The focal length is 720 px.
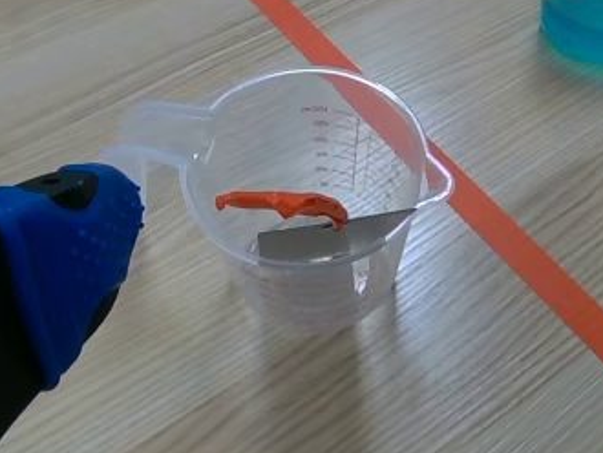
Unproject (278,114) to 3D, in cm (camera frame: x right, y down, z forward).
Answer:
(-0.9, -4.8, 30.4)

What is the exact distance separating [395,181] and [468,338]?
0.08 meters

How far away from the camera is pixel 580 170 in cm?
36.5

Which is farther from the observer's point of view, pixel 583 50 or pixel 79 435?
pixel 583 50

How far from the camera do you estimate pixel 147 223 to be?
1.180ft

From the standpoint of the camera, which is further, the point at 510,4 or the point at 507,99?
the point at 510,4

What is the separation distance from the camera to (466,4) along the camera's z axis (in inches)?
17.27

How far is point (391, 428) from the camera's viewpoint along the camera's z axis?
29.9cm

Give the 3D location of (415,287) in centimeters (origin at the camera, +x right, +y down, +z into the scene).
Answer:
(5.3, 2.8, 33.4)

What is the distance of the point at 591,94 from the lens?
395 millimetres

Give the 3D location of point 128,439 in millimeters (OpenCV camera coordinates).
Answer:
(-68, 85, 304)

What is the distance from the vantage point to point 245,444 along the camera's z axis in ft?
0.98

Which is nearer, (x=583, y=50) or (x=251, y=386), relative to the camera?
(x=251, y=386)

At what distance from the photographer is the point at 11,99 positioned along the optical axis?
1.334 ft

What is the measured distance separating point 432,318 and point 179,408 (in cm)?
11.5

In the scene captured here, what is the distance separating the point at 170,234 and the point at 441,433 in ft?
0.51

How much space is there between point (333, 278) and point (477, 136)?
6.07 inches

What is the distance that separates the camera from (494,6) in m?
0.44

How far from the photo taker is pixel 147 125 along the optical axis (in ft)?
0.94

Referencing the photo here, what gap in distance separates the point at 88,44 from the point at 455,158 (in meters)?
0.23

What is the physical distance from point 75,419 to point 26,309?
234mm

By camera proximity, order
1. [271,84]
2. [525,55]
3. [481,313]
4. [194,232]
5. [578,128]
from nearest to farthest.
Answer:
1. [271,84]
2. [481,313]
3. [194,232]
4. [578,128]
5. [525,55]

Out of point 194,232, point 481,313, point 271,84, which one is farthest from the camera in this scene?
point 194,232
